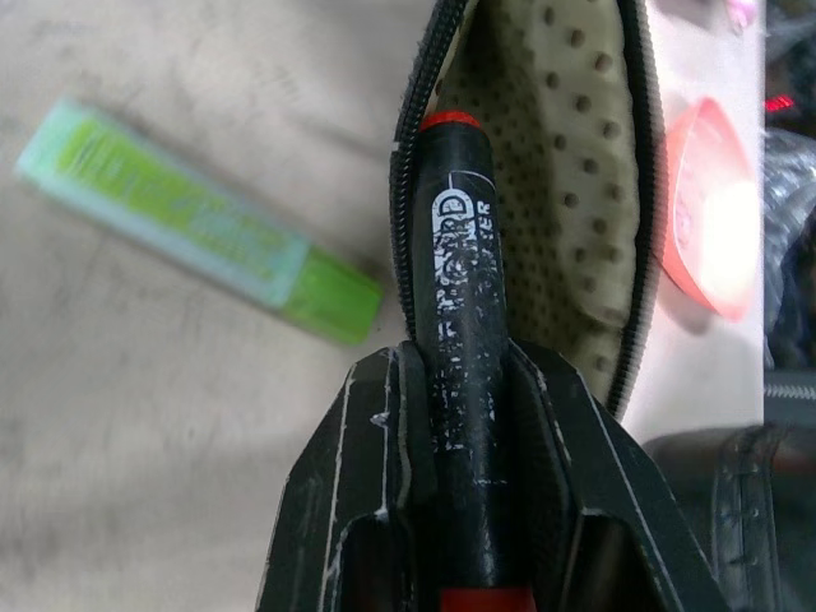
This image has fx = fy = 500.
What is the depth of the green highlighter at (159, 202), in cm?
15.1
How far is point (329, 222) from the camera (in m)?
0.19
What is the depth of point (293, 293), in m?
0.17
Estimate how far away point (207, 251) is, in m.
0.16
